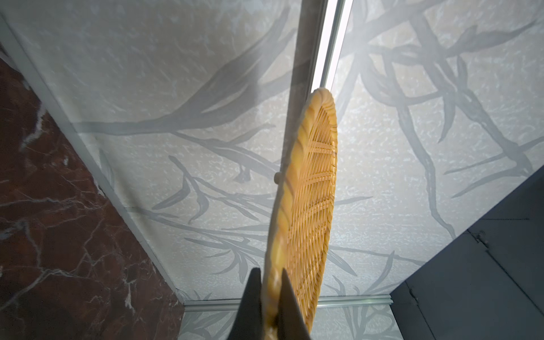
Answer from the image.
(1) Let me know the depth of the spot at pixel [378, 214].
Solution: 52.9 centimeters.
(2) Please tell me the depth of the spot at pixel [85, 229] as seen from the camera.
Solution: 32.7 centimeters.
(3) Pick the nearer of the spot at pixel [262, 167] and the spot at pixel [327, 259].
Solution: The spot at pixel [262, 167].
